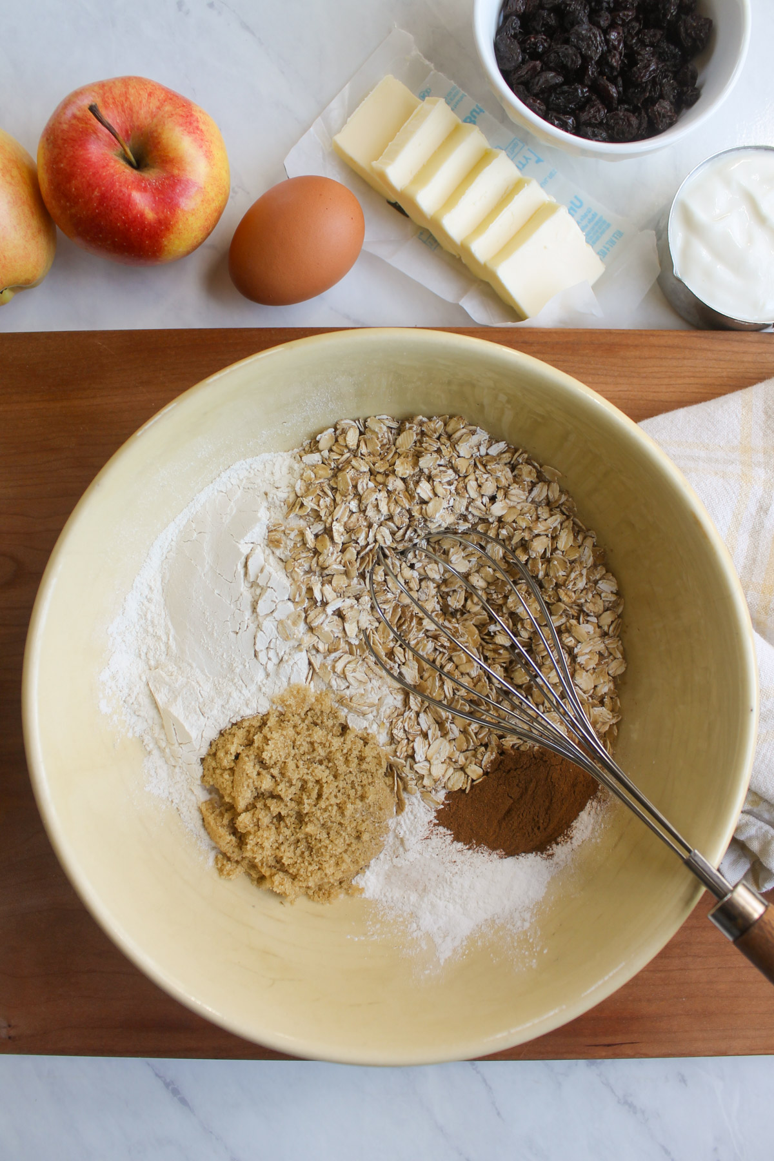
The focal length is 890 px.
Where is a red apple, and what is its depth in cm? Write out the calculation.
Pixel: (132, 169)
Endpoints: (51, 116), (213, 226)
Apparent size = √((213 − 51)² + (226 − 116)²) = 196 px
Real size ≈ 7.5 cm
Depth = focal length × real size ÷ apparent size = 890 × 7.5 ÷ 196 = 34.1 cm
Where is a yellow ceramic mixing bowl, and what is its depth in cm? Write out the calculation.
Pixel: (331, 945)
Endpoints: (162, 986), (644, 440)
Apparent size = √((644 − 162)² + (986 − 440)²) = 728 px
Real size ≈ 26.5 cm
Depth = focal length × real size ÷ apparent size = 890 × 26.5 ÷ 728 = 32.4 cm
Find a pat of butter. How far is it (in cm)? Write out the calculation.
Pixel: (375, 129)
Endpoints: (355, 172), (397, 80)
Apparent size = √((397 − 355)² + (172 − 80)²) = 101 px
Real size ≈ 4.2 cm
Depth = focal length × real size ÷ apparent size = 890 × 4.2 ÷ 101 = 37.0 cm
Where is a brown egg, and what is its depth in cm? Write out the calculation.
Pixel: (296, 240)
Endpoints: (237, 289), (353, 194)
Apparent size = √((353 − 237)² + (289 − 194)²) = 150 px
Real size ≈ 5.9 cm
Depth = focal length × real size ÷ apparent size = 890 × 5.9 ÷ 150 = 35.0 cm
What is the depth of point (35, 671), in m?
0.304
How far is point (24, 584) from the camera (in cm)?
35.7
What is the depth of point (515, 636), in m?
0.360
